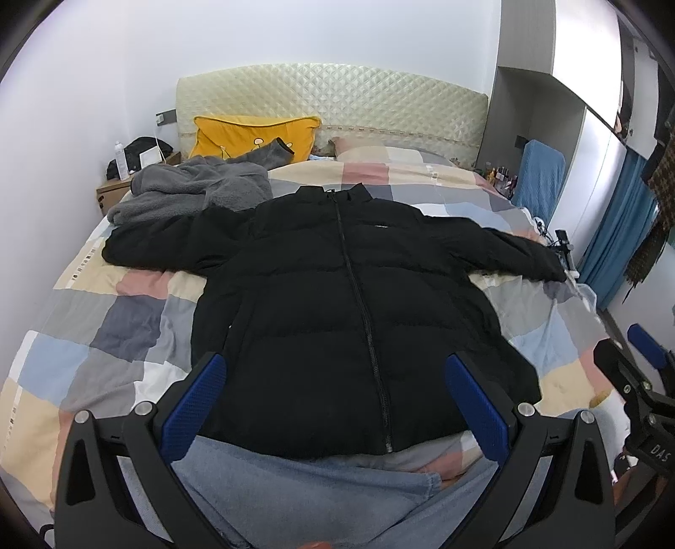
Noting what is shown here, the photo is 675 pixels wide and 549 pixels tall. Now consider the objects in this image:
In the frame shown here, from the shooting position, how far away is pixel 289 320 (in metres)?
0.371

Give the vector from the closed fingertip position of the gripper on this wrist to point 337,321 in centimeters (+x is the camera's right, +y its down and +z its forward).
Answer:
(0.5, 2.6, 23.6)

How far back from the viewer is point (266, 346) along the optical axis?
13.29 inches

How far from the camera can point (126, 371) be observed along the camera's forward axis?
1.063 ft

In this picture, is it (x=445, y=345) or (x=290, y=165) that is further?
(x=290, y=165)

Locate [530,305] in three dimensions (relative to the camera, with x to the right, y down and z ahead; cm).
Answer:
(47.3, 6.4, 49.2)

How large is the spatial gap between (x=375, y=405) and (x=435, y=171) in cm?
100.6

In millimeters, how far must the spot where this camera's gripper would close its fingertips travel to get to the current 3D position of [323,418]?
188

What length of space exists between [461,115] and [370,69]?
22.10 inches

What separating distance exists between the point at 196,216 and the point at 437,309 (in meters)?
0.565

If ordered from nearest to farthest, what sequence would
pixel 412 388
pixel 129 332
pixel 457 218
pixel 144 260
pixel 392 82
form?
pixel 412 388, pixel 129 332, pixel 144 260, pixel 457 218, pixel 392 82

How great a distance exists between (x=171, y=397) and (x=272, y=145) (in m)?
1.112

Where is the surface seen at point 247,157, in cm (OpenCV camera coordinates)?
(-36.6, -51.1, 96.8)

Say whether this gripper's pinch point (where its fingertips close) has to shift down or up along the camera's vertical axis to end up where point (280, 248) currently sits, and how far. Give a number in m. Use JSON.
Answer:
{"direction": "up", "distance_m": 0.097}

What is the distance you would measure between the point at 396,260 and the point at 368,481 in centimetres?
39.9

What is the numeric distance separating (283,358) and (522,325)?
48.8cm

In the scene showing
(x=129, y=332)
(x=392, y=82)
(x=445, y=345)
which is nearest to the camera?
(x=445, y=345)

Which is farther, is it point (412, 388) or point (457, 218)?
point (457, 218)

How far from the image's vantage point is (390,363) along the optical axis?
319 millimetres

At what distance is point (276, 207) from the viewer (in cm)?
62.6

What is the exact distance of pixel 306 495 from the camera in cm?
21.2

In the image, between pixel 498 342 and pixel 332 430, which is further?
pixel 498 342

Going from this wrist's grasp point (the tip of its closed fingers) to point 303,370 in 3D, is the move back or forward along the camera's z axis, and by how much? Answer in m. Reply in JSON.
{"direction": "forward", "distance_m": 0.182}

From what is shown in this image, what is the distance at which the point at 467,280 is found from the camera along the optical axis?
0.516 metres

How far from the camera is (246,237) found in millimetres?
570

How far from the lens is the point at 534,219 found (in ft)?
3.354

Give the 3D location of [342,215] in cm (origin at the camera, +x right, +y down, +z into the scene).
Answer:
(2.1, -15.9, 64.1)
